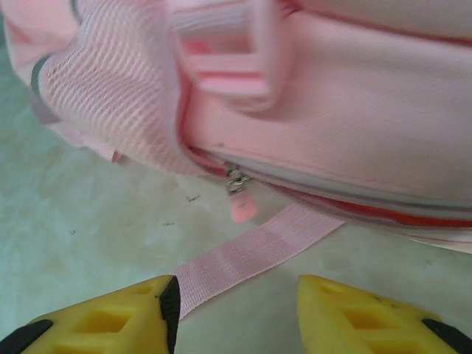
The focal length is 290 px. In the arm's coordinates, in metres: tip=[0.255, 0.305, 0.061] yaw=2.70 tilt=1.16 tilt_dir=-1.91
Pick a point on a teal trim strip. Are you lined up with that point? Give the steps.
Teal trim strip: at (35, 75)
Spot straight below the gripper: (263, 327)
Gap right in the picture ≈ -0.096 m
Gap up in the picture ≈ 0.102 m
Picture right, in the arm's axes = (cos(yaw), sin(yaw)) = (cos(2.70), sin(2.70)) = (-0.904, 0.427)
Picture up, in the arm's axes = (-sin(yaw), cos(yaw)) = (-0.427, -0.904)
Move = gap right · picture right + gap up · picture up = -0.096 · (-0.904, 0.427) + 0.102 · (-0.427, -0.904) = (0.043, -0.133) m
Target = tip + move = (0.255, 0.305) + (0.043, -0.133) = (0.298, 0.172) m
Length of the move = √(0.043² + (-0.133)²) = 0.140 m
Lined up (within 0.02 m)? 0.140 ≥ 0.02, so no
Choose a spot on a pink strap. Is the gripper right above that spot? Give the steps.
Pink strap: at (269, 245)
Spot straight below the gripper: (263, 327)
Gap right in the picture ≈ 0.005 m
Gap up in the picture ≈ 0.040 m
Picture right, in the arm's axes = (cos(yaw), sin(yaw)) = (cos(2.70), sin(2.70)) = (-0.904, 0.427)
Picture up, in the arm's axes = (-sin(yaw), cos(yaw)) = (-0.427, -0.904)
Move = gap right · picture right + gap up · picture up = 0.005 · (-0.904, 0.427) + 0.040 · (-0.427, -0.904) = (-0.022, -0.034) m
Target = tip + move = (0.255, 0.305) + (-0.022, -0.034) = (0.233, 0.271) m
Length of the move = √((-0.022)² + (-0.034)²) = 0.040 m
Lined up (within 0.02 m)? 0.040 ≥ 0.02, so no
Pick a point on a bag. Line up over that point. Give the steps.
Bag: at (335, 103)
Spot straight below the gripper: (263, 327)
Gap right in the picture ≈ 0.038 m
Gap up in the picture ≈ 0.041 m
Picture right, in the arm's axes = (cos(yaw), sin(yaw)) = (cos(2.70), sin(2.70)) = (-0.904, 0.427)
Picture up, in the arm's axes = (-sin(yaw), cos(yaw)) = (-0.427, -0.904)
Move = gap right · picture right + gap up · picture up = 0.038 · (-0.904, 0.427) + 0.041 · (-0.427, -0.904) = (-0.052, -0.021) m
Target = tip + move = (0.255, 0.305) + (-0.052, -0.021) = (0.203, 0.284) m
Length of the move = √((-0.052)² + (-0.021)²) = 0.056 m
Lined up already (within 0.02 m)? 0.056 ≥ 0.02, so no
